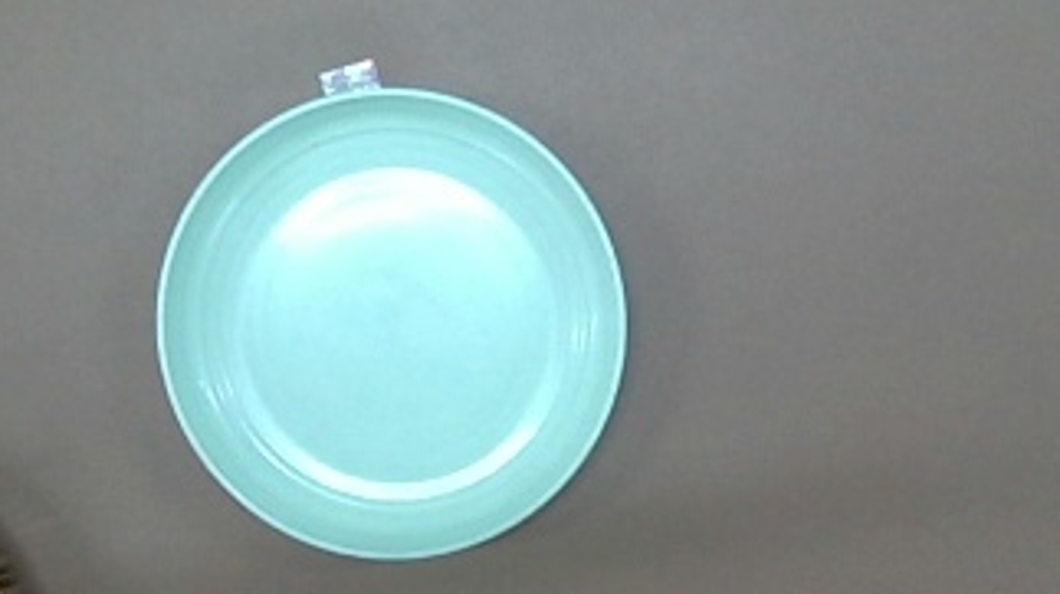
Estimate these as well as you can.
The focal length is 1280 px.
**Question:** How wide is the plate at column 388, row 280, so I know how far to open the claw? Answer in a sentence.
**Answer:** To fit around the plate at column 388, row 280, the fingers should spread 196 millimeters.

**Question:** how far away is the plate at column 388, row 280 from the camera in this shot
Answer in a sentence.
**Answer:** The plate at column 388, row 280 lies at roughly 549 millimeters from the camera.

